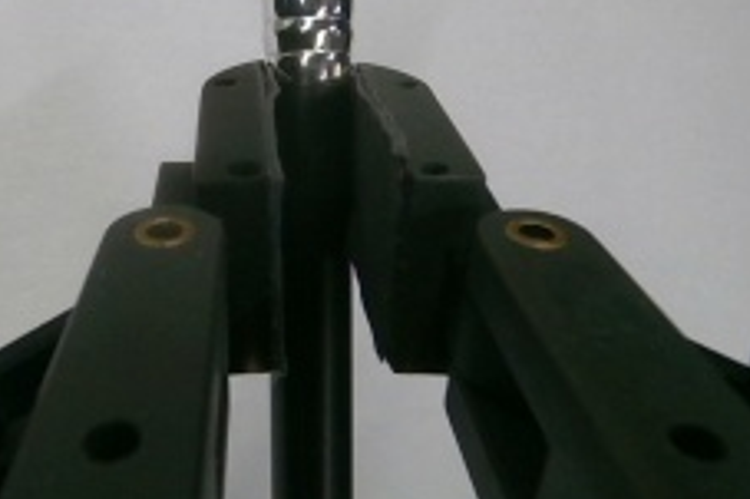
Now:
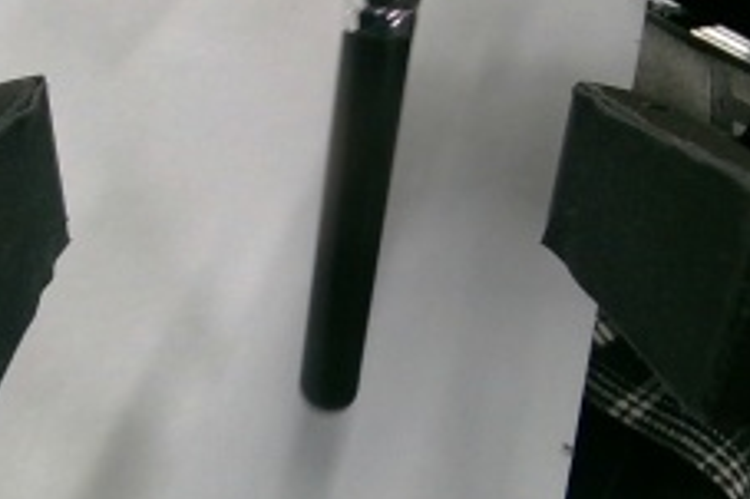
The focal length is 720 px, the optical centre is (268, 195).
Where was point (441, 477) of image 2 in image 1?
[707, 302]
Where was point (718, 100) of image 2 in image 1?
out of view
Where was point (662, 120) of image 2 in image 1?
on the gripper
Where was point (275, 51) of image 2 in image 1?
out of view
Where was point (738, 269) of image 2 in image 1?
on the gripper
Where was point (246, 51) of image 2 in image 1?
out of view
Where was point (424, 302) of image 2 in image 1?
[702, 168]
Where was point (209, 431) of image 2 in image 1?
hidden
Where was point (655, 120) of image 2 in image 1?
on the gripper
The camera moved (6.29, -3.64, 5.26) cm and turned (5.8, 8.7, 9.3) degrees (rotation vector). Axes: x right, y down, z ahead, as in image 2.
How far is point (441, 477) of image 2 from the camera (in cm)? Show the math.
In image 1: (707, 302)
Lens distortion: small
Without the rotation = (707, 302) rotated by (-5.8, -8.7, -9.3) degrees = (590, 306)
Disparity in y = 306 − 477 = -171 px
Pixels from centre = 306 − 195 = 111 px
Depth = (focal length × move down − pixels from centre × move ahead) / disparity = (720 × (-3.64) − 111 × 5.26) / (-171) = (-2620.8 − 583.86) / (-171) = -3204.66 / (-171) = 18.7 cm
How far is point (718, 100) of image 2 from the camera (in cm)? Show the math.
In image 1: out of view, so can't triangulate
Estimated depth ≈ 142.9 cm
